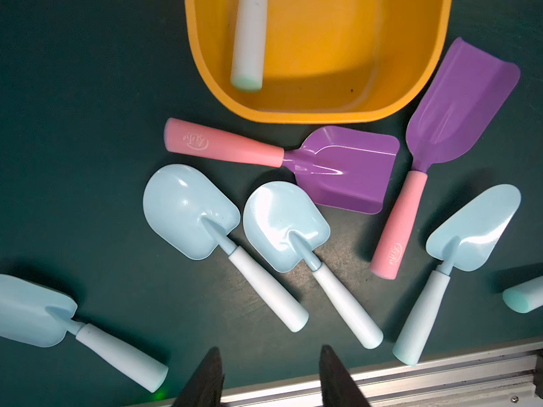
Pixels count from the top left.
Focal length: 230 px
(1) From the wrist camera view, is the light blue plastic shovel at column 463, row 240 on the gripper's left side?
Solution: No
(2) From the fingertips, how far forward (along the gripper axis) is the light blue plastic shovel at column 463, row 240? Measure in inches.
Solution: 5.7
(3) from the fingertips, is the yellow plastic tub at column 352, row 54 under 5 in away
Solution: No
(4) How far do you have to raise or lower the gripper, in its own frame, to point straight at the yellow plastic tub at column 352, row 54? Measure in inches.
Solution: up: 4.5
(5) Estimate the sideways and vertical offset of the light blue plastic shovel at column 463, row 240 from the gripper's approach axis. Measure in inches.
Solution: right: 8.2, down: 1.9
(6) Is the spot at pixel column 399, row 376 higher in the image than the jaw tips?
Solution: No
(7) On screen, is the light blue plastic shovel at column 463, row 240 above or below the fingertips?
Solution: Above
